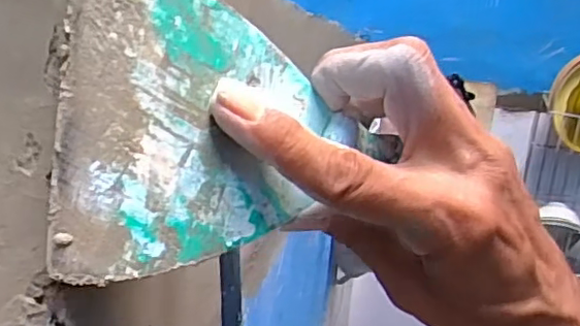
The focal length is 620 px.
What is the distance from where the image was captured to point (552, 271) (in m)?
0.231

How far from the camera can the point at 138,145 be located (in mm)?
191

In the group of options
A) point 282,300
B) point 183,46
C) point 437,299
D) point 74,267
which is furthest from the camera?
point 282,300

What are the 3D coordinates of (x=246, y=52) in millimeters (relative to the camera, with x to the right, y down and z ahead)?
(-14, -36, 214)

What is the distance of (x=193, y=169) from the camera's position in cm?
20.3

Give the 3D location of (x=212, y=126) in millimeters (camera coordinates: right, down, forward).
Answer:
(-25, -11, 206)

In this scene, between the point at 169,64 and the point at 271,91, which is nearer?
the point at 169,64

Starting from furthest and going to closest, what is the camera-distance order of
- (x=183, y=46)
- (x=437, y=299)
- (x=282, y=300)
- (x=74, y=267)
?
(x=282, y=300) > (x=437, y=299) > (x=183, y=46) > (x=74, y=267)

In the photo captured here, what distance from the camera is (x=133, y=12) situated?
19.1 centimetres

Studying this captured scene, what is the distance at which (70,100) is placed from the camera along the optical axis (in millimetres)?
179

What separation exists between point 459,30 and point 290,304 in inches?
37.39

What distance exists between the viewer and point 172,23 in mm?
198

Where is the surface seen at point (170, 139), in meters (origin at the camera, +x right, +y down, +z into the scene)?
(-0.037, -0.007, 0.198)

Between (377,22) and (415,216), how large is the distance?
125.8 centimetres

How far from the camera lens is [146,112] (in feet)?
0.633

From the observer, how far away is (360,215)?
211 millimetres

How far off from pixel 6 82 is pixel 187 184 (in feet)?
0.190

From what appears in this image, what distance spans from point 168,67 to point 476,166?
0.355 ft

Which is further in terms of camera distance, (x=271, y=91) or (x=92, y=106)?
(x=271, y=91)

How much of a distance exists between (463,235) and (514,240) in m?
0.024

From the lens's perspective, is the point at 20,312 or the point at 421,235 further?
the point at 421,235

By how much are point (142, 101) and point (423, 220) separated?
97 millimetres

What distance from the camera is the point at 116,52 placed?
0.615 ft
